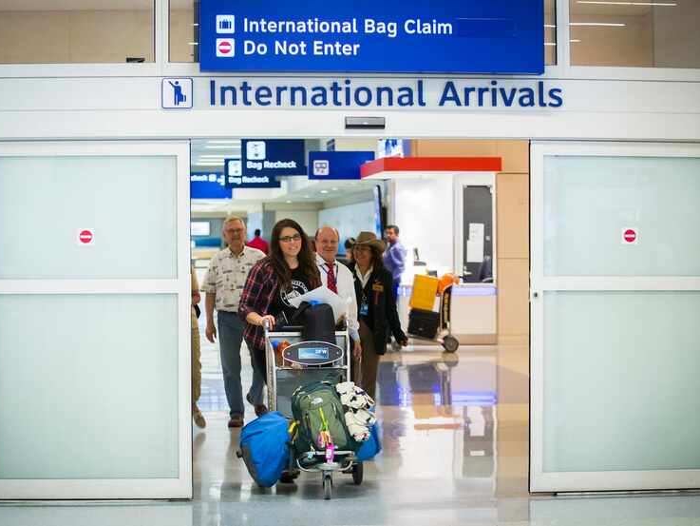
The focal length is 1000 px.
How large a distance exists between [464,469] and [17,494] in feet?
9.62

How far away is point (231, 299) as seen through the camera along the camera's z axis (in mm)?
8432

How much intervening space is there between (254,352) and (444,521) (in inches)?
83.2

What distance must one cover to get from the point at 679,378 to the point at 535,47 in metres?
2.29

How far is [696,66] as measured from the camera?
20.9 feet

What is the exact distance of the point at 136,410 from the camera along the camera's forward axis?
6.09 m

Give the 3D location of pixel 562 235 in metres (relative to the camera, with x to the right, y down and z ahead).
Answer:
(1.34, -0.17, 6.31)

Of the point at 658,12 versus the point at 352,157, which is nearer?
the point at 658,12

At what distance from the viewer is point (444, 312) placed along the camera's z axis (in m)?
14.3

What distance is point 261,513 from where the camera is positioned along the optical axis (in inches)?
225

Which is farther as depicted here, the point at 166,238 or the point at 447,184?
the point at 447,184

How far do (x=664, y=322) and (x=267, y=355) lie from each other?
2.54 metres

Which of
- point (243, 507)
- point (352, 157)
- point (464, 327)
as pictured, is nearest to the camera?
point (243, 507)

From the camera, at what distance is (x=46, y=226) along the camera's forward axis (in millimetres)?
6098

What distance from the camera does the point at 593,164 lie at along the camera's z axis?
6321 millimetres

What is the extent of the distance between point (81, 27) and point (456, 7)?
2.26 metres

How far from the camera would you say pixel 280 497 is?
609cm

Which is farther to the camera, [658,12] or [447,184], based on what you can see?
[447,184]

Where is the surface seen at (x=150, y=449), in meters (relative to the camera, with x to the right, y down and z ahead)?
(-1.21, 1.13, 6.08)

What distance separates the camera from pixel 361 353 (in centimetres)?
719

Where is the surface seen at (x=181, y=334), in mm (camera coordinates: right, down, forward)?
(-1010, 428, 6030)

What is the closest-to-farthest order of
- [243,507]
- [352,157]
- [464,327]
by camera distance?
[243,507] < [464,327] < [352,157]

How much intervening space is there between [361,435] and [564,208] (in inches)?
75.1
